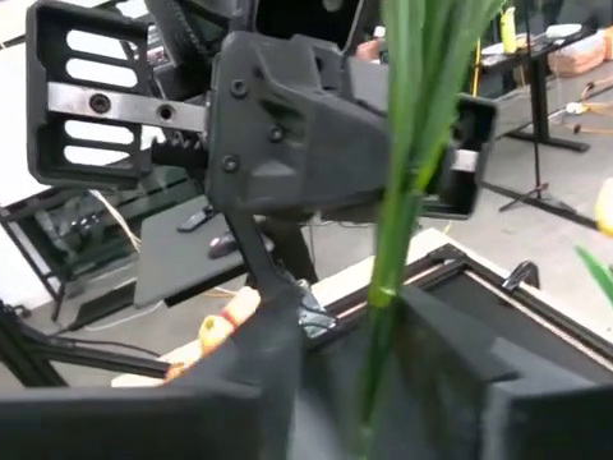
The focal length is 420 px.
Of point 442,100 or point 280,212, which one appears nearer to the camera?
point 442,100

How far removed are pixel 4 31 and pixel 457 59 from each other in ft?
11.94

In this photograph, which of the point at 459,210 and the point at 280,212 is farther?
the point at 459,210

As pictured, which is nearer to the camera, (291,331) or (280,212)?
(291,331)

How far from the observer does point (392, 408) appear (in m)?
0.59

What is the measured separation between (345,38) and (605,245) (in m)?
2.34

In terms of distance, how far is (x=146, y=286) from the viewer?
1.06 m

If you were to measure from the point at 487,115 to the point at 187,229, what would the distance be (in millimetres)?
1204

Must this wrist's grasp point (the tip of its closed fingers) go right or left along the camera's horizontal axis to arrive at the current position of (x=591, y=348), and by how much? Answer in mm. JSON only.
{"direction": "right", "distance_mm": 388}

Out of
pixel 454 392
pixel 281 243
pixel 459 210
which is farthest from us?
pixel 281 243

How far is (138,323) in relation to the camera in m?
2.76

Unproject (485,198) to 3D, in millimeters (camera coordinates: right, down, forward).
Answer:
(1212, -212, 2760)

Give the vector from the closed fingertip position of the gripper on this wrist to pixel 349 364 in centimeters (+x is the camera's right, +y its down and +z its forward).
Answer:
(5.9, 20.6, 58.1)

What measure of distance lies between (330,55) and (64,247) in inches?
150.41

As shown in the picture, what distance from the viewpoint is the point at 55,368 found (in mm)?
641

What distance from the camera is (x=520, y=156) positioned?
10.346 feet

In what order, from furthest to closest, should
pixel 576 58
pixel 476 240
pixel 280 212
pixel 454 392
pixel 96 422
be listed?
pixel 576 58 → pixel 476 240 → pixel 280 212 → pixel 454 392 → pixel 96 422

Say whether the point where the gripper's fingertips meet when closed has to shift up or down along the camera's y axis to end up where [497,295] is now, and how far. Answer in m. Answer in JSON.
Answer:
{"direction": "down", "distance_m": 0.096}

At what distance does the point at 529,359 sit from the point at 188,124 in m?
0.12

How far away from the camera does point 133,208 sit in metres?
3.34

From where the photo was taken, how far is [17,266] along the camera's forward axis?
3256 mm

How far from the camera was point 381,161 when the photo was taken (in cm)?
10.4

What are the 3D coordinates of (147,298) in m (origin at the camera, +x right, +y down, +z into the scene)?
(-0.384, 0.165, 1.006)

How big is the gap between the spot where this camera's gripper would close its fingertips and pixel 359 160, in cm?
3.7

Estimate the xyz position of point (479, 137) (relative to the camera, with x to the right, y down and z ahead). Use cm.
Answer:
(8.2, -4.4, 19.3)

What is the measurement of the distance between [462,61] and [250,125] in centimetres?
7.1

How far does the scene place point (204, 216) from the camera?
1343mm
